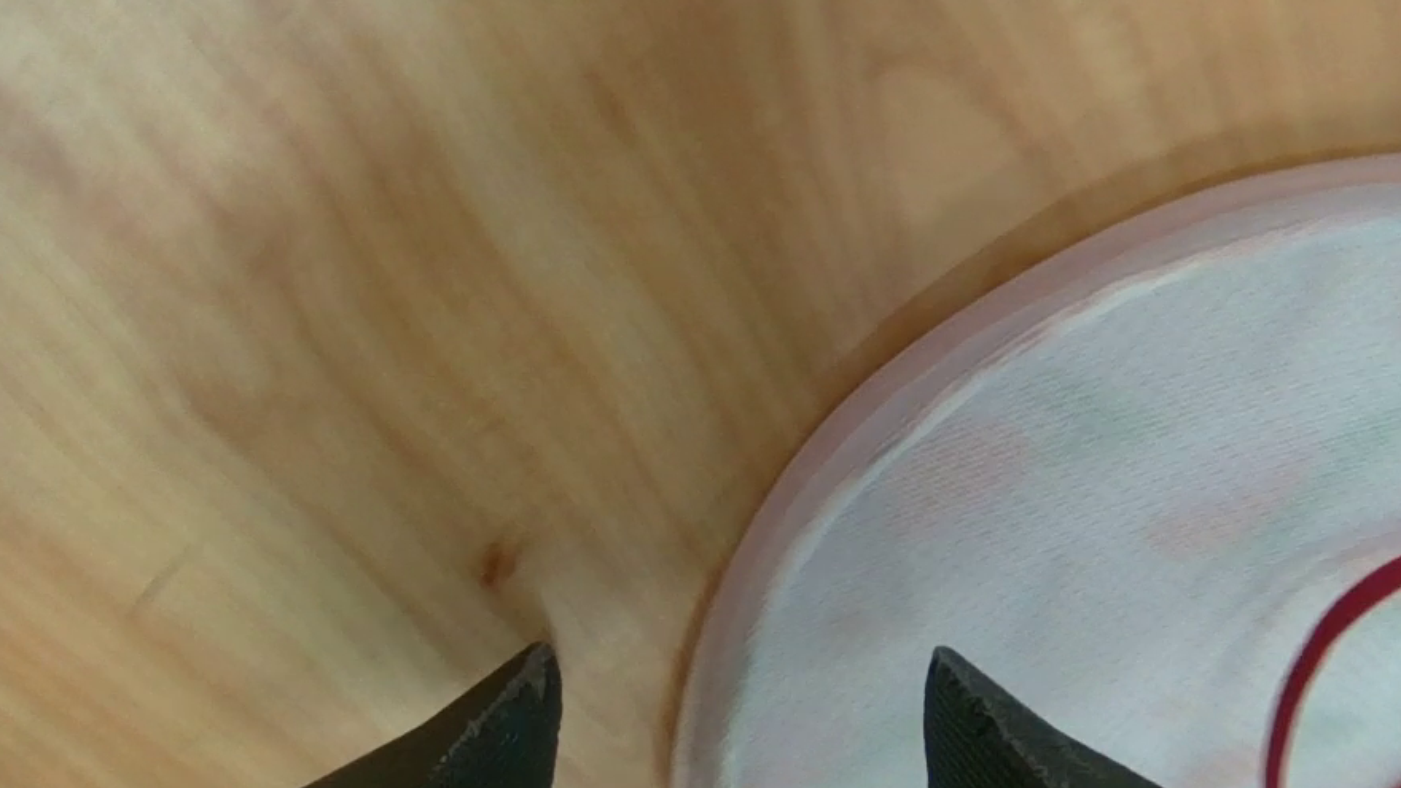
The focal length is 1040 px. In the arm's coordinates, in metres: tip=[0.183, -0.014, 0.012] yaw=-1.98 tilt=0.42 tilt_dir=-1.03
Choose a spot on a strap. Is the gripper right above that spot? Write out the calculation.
Strap: pixel (1395, 698)
Going straight down, the gripper lands at: (732, 655)
Offset right in the image ≈ 0.137 m
Offset up in the image ≈ -0.037 m
Image right, in the arm's axes = (cos(yaw), sin(yaw)) = (cos(-1.98), sin(-1.98)) = (-0.398, -0.917)
Image up, in the arm's axes = (-sin(yaw), cos(yaw)) = (0.917, -0.398)
Move = offset right × image right + offset up × image up = 0.137 × (-0.398, -0.917) + (-0.037) × (0.917, -0.398) = (-0.088, -0.111) m
New position = tip + move = (0.183, -0.014) + (-0.088, -0.111) = (0.095, -0.125) m
Length of the move = √((-0.088)² + (-0.111)²) = 0.142 m
Lined up (within 0.02 m)? 0.142 ≥ 0.02, so no
